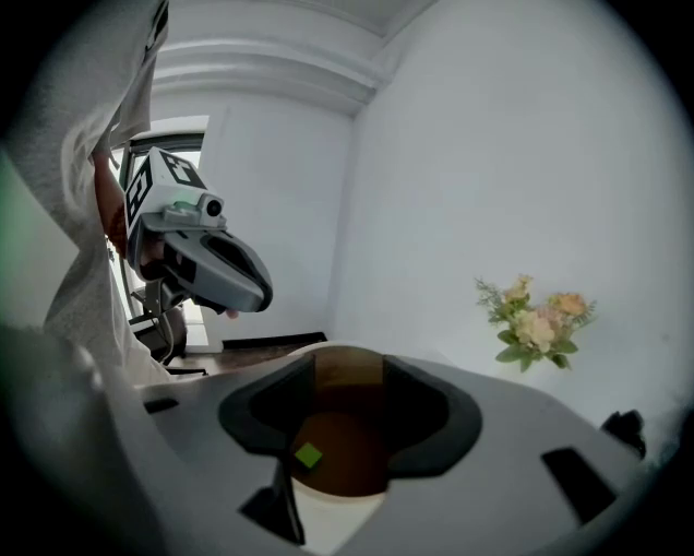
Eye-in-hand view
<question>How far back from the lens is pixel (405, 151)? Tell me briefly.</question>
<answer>583mm.</answer>
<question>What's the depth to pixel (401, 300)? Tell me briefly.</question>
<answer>The depth is 651mm.</answer>
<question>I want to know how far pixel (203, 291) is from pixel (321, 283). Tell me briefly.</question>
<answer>Roughly 1288mm in a straight line.</answer>
